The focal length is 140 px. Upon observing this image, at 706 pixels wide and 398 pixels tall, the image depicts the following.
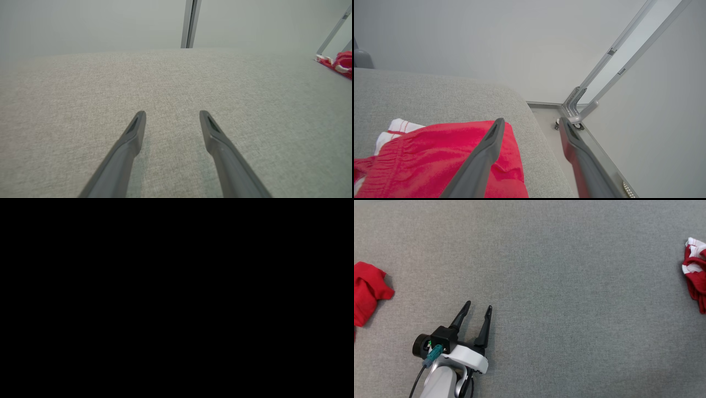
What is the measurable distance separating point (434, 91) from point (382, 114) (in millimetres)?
78

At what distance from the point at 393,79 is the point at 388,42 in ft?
0.88

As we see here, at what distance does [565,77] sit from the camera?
2.216ft

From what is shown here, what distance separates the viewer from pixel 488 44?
46.0cm

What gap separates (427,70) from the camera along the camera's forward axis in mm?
465

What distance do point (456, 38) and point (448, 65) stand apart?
0.345ft

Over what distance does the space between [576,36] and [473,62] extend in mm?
406

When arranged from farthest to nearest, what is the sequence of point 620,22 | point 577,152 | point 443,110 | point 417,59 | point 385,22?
point 620,22 → point 417,59 → point 385,22 → point 443,110 → point 577,152

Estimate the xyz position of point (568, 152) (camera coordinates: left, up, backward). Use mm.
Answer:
(-24, -34, -82)

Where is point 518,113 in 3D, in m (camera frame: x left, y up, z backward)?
(0.021, -0.032, -0.270)

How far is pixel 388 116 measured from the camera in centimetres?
17.2

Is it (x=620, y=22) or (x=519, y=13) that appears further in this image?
(x=620, y=22)

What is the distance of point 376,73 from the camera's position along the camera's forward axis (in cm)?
21.4

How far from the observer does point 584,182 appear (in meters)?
0.06

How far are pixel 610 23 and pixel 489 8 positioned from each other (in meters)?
0.45

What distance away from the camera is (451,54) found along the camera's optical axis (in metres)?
0.45

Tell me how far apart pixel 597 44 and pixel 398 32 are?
0.69m

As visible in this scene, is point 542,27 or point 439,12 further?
point 542,27

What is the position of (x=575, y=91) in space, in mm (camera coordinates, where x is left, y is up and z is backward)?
(-260, 37, -762)

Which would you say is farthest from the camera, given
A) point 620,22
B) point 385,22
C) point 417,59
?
point 620,22

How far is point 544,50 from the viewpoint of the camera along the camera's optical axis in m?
0.54

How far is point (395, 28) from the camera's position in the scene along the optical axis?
1.159 feet

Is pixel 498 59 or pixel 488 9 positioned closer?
pixel 488 9
